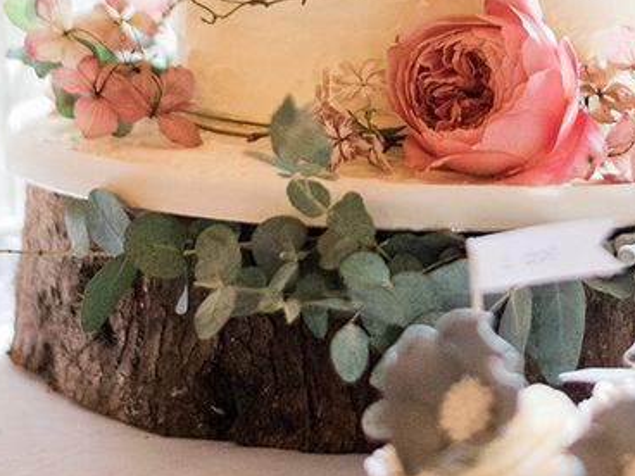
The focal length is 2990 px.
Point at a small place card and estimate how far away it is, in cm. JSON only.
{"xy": [540, 256], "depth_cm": 108.9}
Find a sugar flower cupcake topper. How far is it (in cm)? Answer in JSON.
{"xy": [446, 392], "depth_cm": 102.2}
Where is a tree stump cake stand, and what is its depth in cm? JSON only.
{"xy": [287, 359], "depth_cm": 119.5}
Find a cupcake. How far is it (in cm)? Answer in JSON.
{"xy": [468, 461], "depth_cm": 102.0}
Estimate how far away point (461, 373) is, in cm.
102.3
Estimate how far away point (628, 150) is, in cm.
116.9
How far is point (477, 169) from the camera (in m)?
1.162
